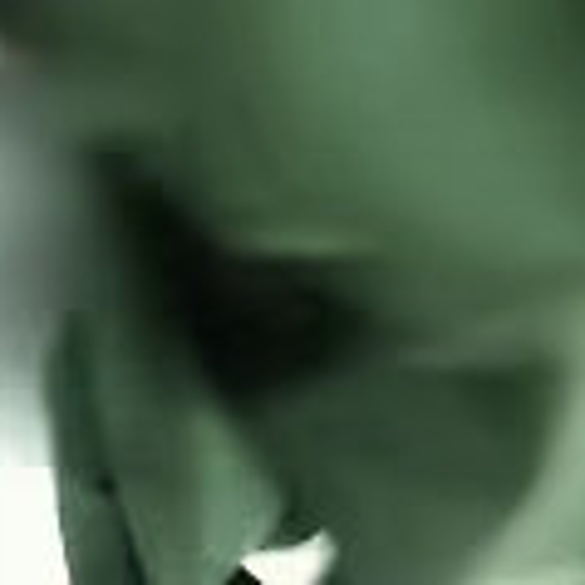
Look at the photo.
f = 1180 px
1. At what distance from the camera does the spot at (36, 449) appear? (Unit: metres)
Around 0.189 metres.
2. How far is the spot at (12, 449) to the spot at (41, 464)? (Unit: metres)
Around 0.008 metres.
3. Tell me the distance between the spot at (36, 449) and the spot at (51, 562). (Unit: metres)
Around 0.030 metres.
